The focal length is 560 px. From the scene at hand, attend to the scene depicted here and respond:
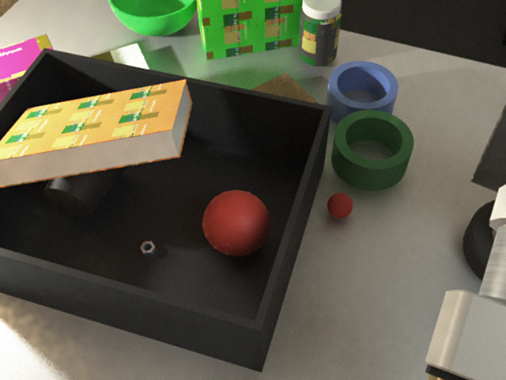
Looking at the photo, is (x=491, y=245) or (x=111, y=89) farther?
(x=111, y=89)

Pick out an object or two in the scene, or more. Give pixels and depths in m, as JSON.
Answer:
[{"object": "jar", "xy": [319, 31], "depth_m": 0.840}]

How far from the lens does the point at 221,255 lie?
27.54 inches

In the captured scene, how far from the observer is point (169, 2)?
99.5cm

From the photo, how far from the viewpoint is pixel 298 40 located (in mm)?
926

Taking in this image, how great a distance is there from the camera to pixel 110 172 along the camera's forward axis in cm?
71.2

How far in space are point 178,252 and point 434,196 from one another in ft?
1.139

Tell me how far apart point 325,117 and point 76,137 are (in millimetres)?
289

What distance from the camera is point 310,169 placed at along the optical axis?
2.060ft

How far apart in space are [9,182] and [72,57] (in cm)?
22.1

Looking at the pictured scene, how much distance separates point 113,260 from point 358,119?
1.232 feet

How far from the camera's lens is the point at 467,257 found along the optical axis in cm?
68.2

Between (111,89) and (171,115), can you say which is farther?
(111,89)

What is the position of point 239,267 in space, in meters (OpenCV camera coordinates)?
(-0.016, 0.095, 0.689)

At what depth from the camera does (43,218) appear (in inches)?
29.06

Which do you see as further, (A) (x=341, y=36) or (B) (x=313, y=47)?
(A) (x=341, y=36)

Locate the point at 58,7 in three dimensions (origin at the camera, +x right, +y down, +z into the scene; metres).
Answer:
(-0.353, -0.330, 1.012)

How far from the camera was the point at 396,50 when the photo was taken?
922 millimetres
